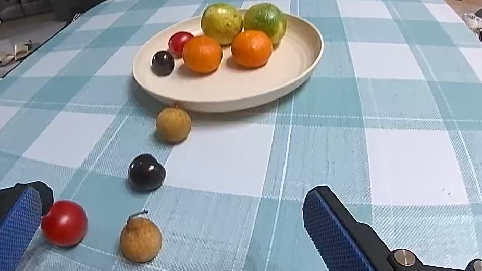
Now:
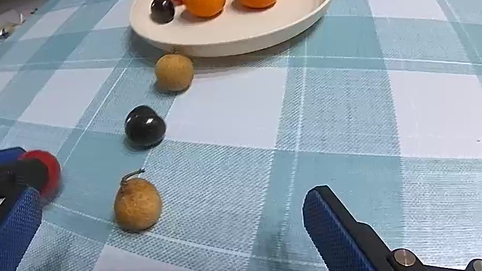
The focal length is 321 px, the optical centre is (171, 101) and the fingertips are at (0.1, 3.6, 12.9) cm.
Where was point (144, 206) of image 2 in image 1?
[148, 242]
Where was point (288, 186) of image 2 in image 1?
[272, 228]
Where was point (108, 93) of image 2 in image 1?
[111, 138]
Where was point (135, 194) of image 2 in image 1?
[140, 230]
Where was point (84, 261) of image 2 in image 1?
out of view
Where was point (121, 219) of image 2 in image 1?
[126, 252]
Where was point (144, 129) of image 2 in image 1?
[146, 175]
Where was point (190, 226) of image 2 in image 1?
[186, 261]
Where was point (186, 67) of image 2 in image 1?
[185, 121]
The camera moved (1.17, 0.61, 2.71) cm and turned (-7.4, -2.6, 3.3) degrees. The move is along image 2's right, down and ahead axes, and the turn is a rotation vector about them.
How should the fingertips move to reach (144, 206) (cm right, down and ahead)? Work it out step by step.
In image 1: (148, 242)
Lens distortion: noticeable, but triangulation still works here
With the camera's turn undone = (148, 242) rotated by (7.4, 2.6, -3.3) degrees = (170, 195)
Shift in x = 170 - 144 = 26 px
Pixels from centre = 170 - 171 = -1 px
Depth = (focal length × move right - pixels from centre × move ahead) / shift = (321 × 1.17 - (-1) × 2.71) / 26 = (375.57 - (-2.71)) / 26 = 378.28 / 26 = 14.5 cm
Right of the camera ≈ -1.3 cm
Down from the camera ≈ 5.0 cm
Offset = (right, down, depth) - fingertips = (-1.3, 5.0, 14.5) - (0.1, 3.6, 12.9) = (-1.4, 1.4, 1.6) cm
Would closing now pinch that exact spot? maybe
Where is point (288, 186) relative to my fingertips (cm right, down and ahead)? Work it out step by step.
In image 1: (272, 228)
Lens distortion: too large to triangulate
Depth by eye ≈ 15.9 cm
Right of the camera ≈ 6.2 cm
Down from the camera ≈ 4.5 cm
Offset = (right, down, depth) - fingertips = (6.2, 4.5, 15.9) - (0.1, 3.6, 12.9) = (6.1, 0.9, 3.0) cm
Would closing now pinch that exact spot? no
